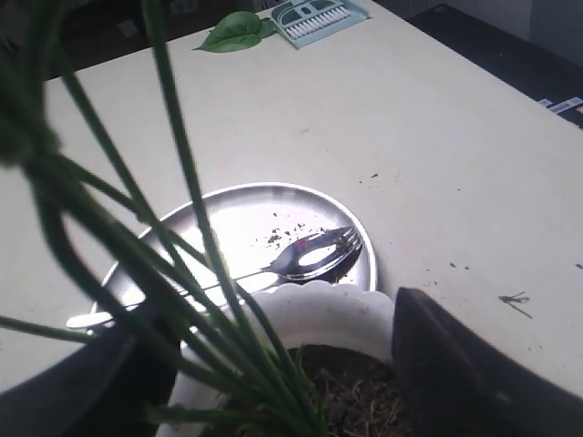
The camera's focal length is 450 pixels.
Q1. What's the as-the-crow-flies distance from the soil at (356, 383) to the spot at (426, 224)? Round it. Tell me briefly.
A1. Estimated: 7 in.

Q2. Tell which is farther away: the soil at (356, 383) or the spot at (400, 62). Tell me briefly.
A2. The more distant is the spot at (400, 62).

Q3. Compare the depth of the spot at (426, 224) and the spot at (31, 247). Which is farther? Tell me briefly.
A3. Looks like the spot at (31, 247).

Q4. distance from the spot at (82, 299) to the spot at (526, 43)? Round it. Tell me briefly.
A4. About 35 in, straight-line.

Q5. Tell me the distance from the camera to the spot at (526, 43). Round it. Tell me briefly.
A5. It's roughly 34 in from the lens.

